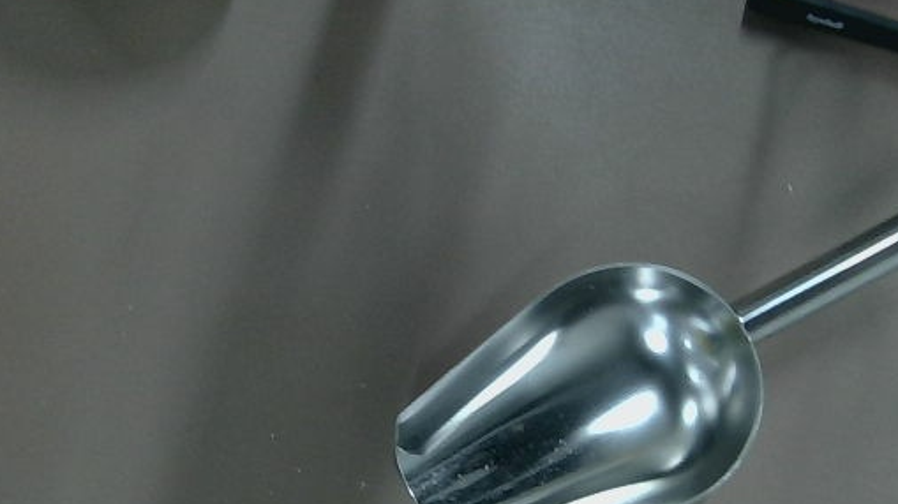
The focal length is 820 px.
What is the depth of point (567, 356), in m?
0.318
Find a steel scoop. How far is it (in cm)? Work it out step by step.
Position in the image: (606, 407)
Edge pixels: (666, 269), (730, 471)
Size in pixels = √((730 − 666)² + (471 − 269)²) = 212 px
Physical size ≈ 8.0 cm
Depth = focal length × physical size / size in pixels = 820 × 8.0 / 212 = 30.9 cm
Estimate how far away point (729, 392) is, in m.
0.309
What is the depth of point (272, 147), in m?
0.353
